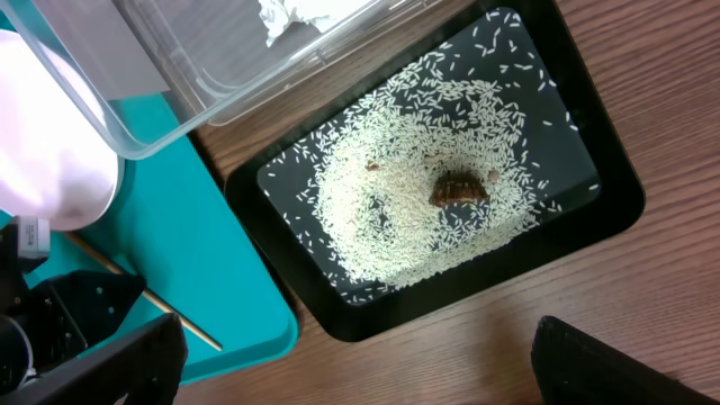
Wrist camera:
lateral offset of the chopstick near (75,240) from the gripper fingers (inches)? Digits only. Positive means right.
-11.9
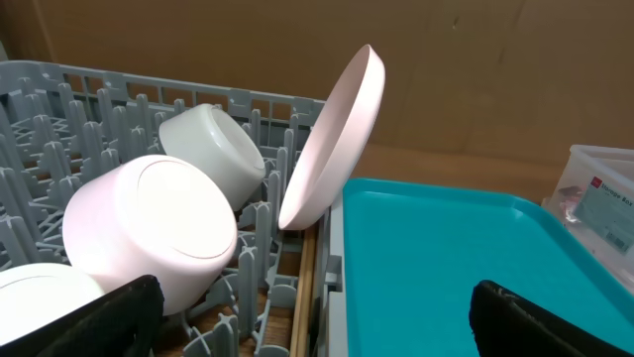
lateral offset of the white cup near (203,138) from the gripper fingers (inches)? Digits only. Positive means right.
-4.0
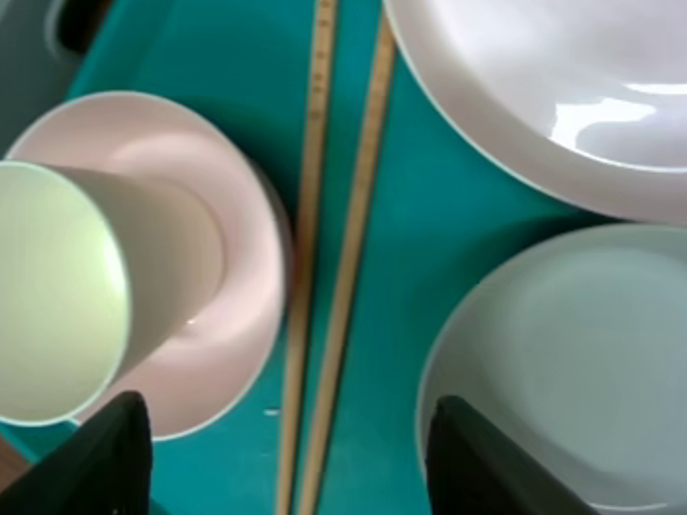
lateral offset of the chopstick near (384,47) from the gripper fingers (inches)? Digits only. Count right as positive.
1.3
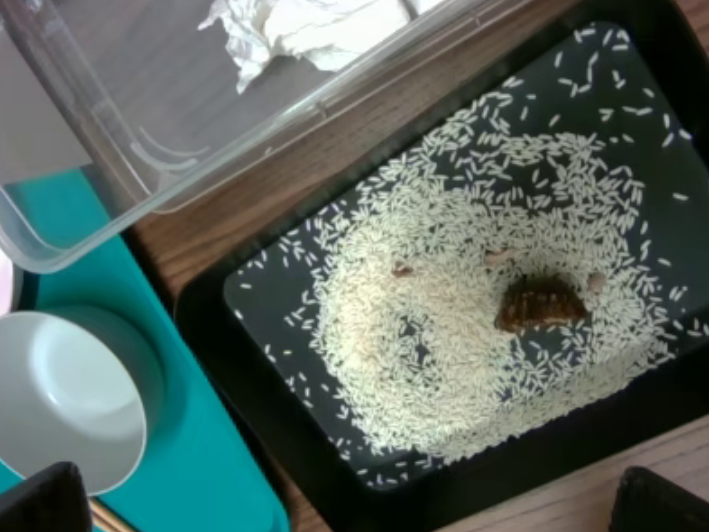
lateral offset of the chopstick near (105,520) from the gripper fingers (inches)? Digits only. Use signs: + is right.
-6.9
